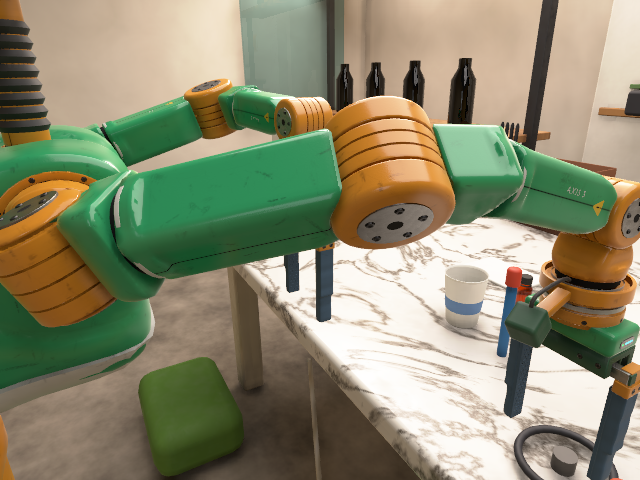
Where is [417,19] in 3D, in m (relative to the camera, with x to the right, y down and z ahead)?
(0.572, -1.293, 2.570)

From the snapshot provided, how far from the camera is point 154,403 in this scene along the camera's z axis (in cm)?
149.2

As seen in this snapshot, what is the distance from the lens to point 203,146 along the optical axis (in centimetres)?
273.5

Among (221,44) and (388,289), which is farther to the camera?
(221,44)

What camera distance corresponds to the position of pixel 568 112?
188.6cm

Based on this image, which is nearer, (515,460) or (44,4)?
(515,460)

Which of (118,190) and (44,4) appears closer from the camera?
(118,190)

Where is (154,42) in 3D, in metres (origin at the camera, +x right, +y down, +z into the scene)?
(-0.919, -1.097, 2.433)

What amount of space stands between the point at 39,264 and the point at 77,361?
0.151 m

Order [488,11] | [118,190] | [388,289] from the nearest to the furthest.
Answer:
[118,190]
[388,289]
[488,11]

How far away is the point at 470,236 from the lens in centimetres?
125.3

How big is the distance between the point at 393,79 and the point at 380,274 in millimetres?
2174

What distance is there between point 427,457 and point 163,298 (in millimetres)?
2278

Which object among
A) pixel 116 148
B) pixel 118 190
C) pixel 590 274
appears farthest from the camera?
pixel 116 148

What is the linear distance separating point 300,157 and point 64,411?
1900mm

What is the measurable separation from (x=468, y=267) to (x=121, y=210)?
0.701 meters

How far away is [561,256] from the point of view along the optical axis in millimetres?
362

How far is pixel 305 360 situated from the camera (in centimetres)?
198.9

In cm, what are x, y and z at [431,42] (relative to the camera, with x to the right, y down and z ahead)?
(63.8, -112.9, 250.6)

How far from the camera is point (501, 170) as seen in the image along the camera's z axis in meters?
0.251

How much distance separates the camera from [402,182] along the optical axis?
221 millimetres

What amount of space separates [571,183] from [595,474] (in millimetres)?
275

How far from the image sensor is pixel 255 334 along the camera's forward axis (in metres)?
1.731
